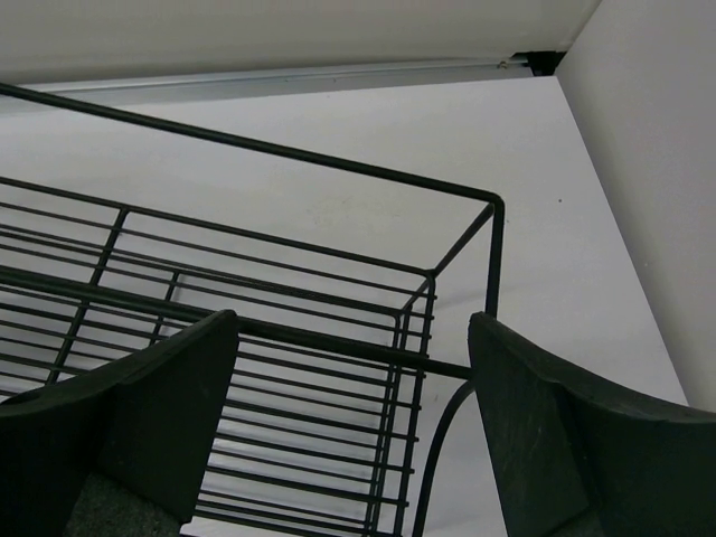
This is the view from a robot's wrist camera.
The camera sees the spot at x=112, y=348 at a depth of 379 mm.
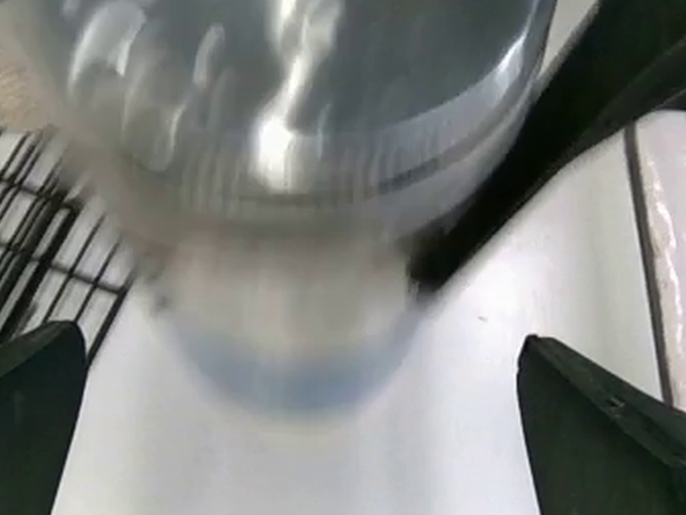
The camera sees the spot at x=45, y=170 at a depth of 495 mm.
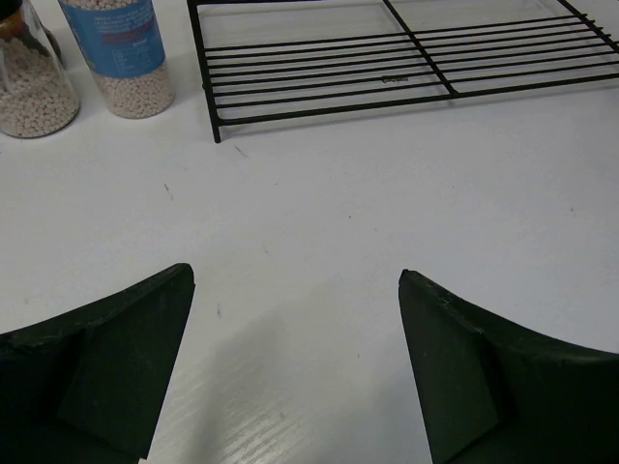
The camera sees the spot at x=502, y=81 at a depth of 379 mm.
